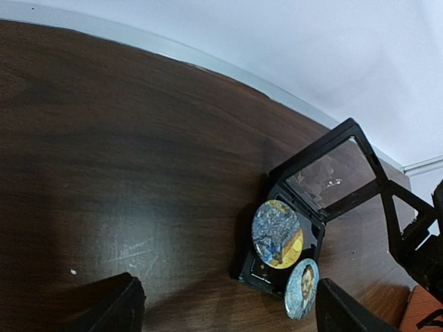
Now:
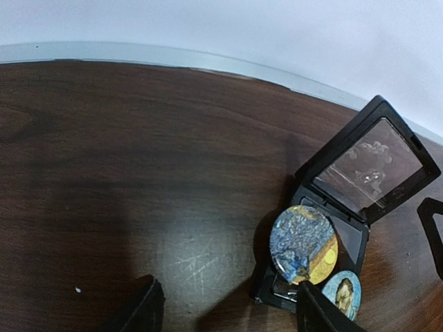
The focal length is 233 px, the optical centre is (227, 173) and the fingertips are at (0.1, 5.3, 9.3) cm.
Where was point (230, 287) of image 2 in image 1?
[214, 268]
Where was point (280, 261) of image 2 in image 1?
[260, 246]
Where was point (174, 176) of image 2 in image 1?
[171, 163]
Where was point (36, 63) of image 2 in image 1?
[36, 26]
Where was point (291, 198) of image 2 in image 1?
[267, 194]
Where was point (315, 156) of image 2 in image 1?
[290, 160]
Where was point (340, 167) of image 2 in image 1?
[309, 171]
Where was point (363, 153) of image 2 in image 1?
[330, 162]
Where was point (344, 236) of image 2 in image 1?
[305, 230]
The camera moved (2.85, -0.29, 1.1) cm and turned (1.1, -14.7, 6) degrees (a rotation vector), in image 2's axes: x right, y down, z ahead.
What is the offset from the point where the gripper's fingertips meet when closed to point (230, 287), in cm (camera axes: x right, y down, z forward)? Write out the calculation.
Same point in image 1: (214, 268)
Lens distortion: significant, but it mostly cancels in the depth
Corrected for the turn = (214, 268) rotated by (-1.1, 14.7, -6) degrees = (285, 273)
Parallax in x = 285 − 230 = 55 px
Pixels from centre = 285 − 227 = 58 px
Depth = (focal length × move right − pixels from centre × move ahead) ÷ parallax = (233 × 2.85 − 58 × 1.1) ÷ 55 = (664.05 − 63.8) ÷ 55 = 600.25 ÷ 55 = 10.9 cm
Right of the camera ≈ 0.2 cm
Down from the camera ≈ 5.8 cm
From the fingertips = (right, down, depth) − fingertips = (0.2, 5.8, 10.9) − (0.1, 5.3, 9.3) = (0.1, 0.5, 1.6) cm
Is that point where the fingertips would close? maybe
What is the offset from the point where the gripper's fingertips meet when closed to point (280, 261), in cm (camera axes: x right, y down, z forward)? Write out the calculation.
Same point in image 1: (260, 246)
Lens distortion: small
Corrected for the turn = (260, 246) rotated by (-1.1, 14.7, -6) degrees = (334, 249)
Parallax in x = 334 − 280 = 54 px
Pixels from centre = 334 − 227 = 107 px
Depth = (focal length × move right − pixels from centre × move ahead) ÷ parallax = (233 × 2.85 − 107 × 1.1) ÷ 54 = (664.05 − 117.7) ÷ 54 = 546.35 ÷ 54 = 10.1 cm
Right of the camera ≈ 2.5 cm
Down from the camera ≈ 4.1 cm
From the fingertips = (right, down, depth) − fingertips = (2.5, 4.1, 10.1) − (0.1, 5.3, 9.3) = (2.4, -1.2, 0.8) cm
Is that point where the fingertips would close? maybe
